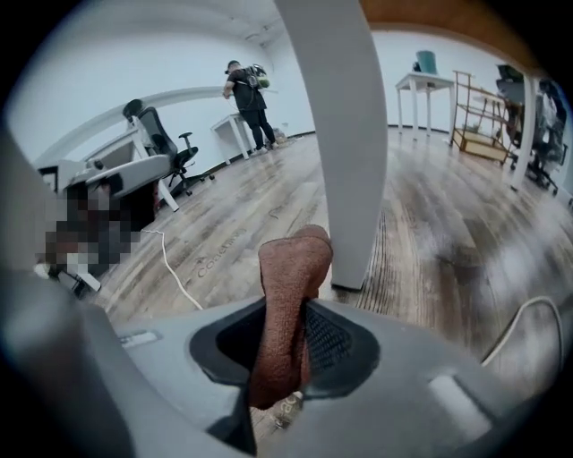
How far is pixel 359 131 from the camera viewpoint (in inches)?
3.43

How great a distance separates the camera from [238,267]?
1.048ft

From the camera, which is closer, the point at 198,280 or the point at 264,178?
the point at 198,280

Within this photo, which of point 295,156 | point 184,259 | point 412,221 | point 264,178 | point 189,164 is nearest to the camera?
point 412,221

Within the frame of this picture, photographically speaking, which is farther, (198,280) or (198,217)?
(198,217)

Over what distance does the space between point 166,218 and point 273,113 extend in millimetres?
3673

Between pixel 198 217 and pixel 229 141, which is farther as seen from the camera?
pixel 229 141

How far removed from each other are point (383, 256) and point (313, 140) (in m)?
2.14

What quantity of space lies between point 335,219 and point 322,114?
10.5 cm

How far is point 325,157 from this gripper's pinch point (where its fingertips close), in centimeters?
12.6

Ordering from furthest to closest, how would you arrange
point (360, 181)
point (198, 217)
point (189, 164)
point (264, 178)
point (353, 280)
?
point (189, 164), point (264, 178), point (198, 217), point (353, 280), point (360, 181)

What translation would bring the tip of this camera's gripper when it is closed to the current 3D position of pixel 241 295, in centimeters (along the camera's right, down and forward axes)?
(-9.1, 8.4, 15.0)

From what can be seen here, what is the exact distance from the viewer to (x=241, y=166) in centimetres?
155.8

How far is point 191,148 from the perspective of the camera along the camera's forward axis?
1.21m

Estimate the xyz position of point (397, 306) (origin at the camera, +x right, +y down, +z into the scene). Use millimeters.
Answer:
(175, 122, 162)

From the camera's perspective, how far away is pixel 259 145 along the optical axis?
6.198 feet

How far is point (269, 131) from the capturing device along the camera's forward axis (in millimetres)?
1948

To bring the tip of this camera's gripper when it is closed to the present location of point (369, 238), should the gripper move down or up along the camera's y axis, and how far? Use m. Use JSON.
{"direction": "up", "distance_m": 0.043}

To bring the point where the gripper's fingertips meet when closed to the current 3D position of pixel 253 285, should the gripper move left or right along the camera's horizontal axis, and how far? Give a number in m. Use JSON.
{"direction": "left", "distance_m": 0.066}

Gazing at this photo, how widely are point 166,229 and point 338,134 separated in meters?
1.03

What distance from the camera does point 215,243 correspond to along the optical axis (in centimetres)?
42.2

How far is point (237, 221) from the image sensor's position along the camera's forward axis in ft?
1.64

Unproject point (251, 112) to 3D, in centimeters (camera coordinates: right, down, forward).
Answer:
(-55.4, -176.3, 159.7)

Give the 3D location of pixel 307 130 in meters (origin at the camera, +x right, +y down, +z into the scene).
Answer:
(0.575, -2.974, 3.450)

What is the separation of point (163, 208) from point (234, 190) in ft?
4.15

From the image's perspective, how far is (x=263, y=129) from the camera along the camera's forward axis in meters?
1.88

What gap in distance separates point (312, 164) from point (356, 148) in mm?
833
